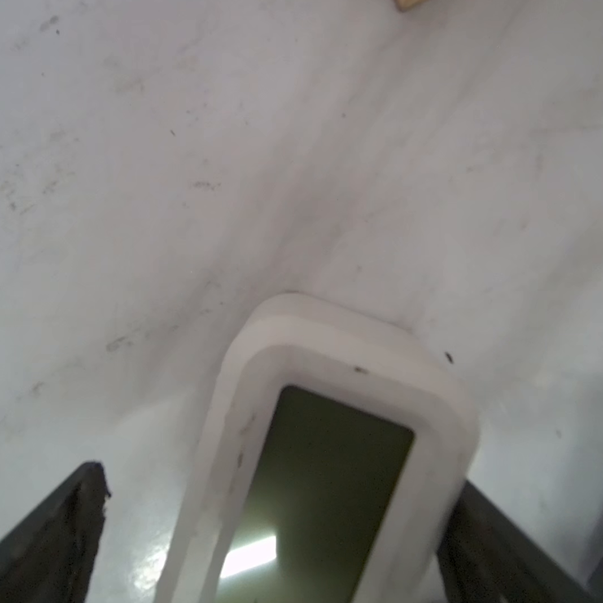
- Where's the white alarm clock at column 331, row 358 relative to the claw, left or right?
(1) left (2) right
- 2
